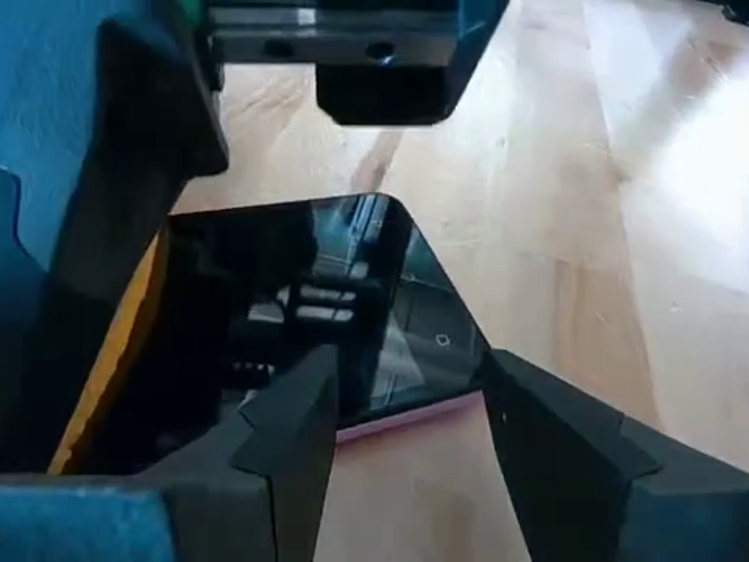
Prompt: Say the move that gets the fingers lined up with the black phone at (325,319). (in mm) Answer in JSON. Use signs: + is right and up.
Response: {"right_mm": -18, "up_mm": 9}

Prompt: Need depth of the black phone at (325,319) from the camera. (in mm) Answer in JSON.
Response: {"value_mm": 115}

